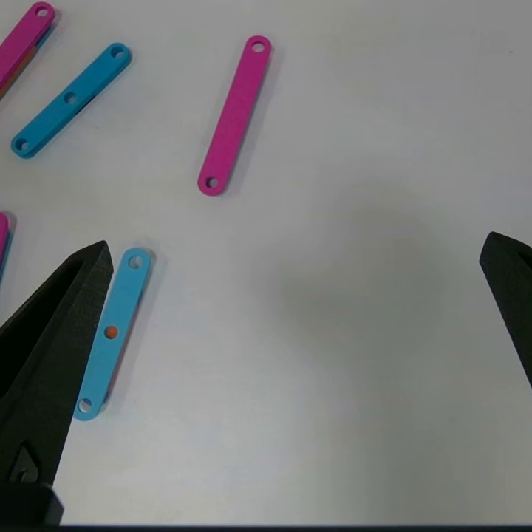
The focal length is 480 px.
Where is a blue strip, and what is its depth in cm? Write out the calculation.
Location: (113, 60)
Endpoints: (16, 153), (126, 47)
Apparent size = √((126 - 16)² + (153 - 47)²) = 153 px
Physical size ≈ 11.7 cm
Depth = focal length · physical size / apparent size = 480 · 11.7 / 153 = 36.7 cm
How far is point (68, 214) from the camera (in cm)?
35.4
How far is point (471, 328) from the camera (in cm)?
32.8
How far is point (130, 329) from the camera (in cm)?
33.5
